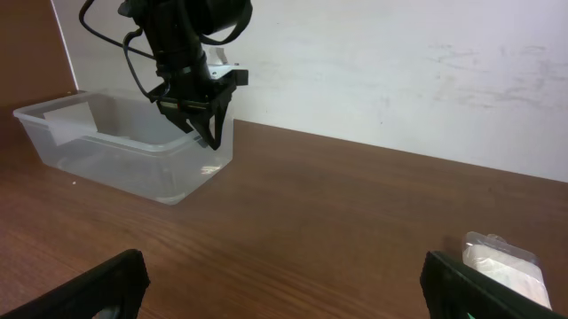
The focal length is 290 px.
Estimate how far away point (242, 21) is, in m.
0.36
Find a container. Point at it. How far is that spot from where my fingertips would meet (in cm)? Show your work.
Where the fingertips would meet: at (280, 264), depth ≈ 9.5 cm
Container: at (138, 156), depth ≈ 38.2 cm
Forward = object depth − fingertip depth = 38.2 − 9.5 = 28.7 cm
Right of the fingertips ≈ -19.0 cm
Down from the fingertips ≈ -3.8 cm
Total distance = √(forward² + right² + down²) = √(28.7² + (-19.0)² + (-3.8)²) = 34.6 cm
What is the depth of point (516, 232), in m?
0.38
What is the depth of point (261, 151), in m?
0.58
